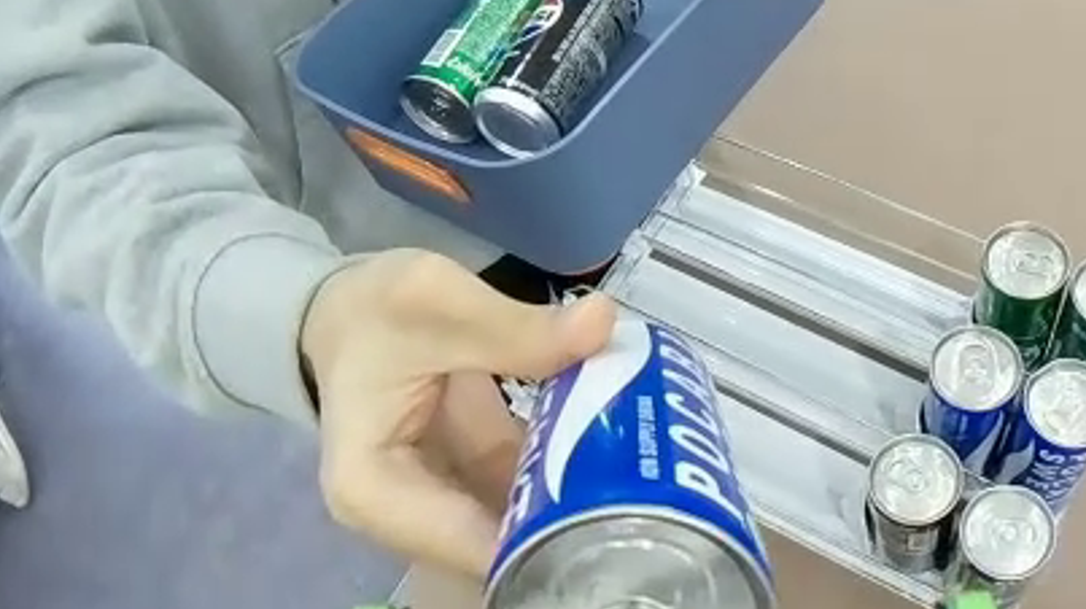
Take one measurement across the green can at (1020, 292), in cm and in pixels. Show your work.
True span ≈ 4.9 cm
Edge pixels: (978, 283), (1060, 301)
Span in pixels = √((1060 − 978)² + (301 − 283)²) = 84 px
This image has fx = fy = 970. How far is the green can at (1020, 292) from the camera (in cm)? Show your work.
Distance from the camera = focal length × true span / span in pixels = 970 × 4.9 / 84 = 56.6 cm
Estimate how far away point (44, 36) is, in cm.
39.8
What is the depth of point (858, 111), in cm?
78.5
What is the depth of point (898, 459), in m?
0.515
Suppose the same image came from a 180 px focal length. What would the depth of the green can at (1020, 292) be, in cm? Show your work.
Distance from the camera = focal length × true span / span in pixels = 180 × 4.9 / 84 = 10.5 cm
